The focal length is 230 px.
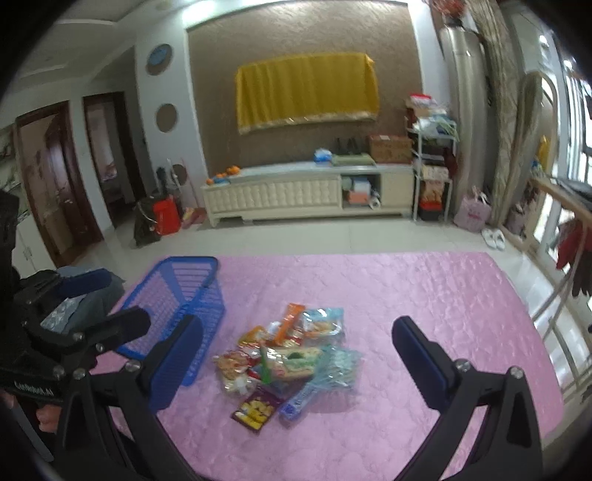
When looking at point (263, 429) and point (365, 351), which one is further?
point (365, 351)

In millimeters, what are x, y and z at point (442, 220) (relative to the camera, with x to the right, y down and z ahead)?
(1217, -259, 1605)

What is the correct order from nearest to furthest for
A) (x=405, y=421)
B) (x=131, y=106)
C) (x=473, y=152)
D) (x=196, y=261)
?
(x=405, y=421), (x=196, y=261), (x=473, y=152), (x=131, y=106)

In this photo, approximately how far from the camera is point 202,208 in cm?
223.2

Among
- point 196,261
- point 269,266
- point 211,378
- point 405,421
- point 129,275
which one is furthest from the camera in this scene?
point 129,275

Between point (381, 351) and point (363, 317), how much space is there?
0.293 ft

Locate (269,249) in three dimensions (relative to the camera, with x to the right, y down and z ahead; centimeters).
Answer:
(-19.1, -1.7, 154.6)

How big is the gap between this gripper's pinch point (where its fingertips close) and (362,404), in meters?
0.276

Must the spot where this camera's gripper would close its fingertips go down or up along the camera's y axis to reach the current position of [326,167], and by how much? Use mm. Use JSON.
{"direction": "up", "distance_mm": 659}

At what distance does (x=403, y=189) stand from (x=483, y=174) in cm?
76.5

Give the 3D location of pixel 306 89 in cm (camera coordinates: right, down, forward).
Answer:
(7.8, -129.8, 147.1)

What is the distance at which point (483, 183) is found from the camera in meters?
1.355

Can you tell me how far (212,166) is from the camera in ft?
6.668

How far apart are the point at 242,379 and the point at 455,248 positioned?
1561 millimetres

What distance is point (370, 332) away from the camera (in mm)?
407

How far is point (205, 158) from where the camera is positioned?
78.18 inches

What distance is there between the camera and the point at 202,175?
6.688 ft

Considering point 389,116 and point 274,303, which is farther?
point 389,116

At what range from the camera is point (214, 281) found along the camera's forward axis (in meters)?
0.420

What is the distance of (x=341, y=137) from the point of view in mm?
1742

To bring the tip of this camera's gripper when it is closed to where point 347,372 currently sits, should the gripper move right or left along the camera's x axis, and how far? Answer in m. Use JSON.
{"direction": "right", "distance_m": 0.075}

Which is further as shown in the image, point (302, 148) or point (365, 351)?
point (302, 148)

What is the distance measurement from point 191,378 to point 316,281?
36.1 centimetres

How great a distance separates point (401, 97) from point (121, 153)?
4011 millimetres

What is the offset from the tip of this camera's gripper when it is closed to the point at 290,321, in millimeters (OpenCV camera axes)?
(-13, 97, 287)

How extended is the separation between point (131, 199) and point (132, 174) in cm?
50.7

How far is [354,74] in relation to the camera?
1.349 metres
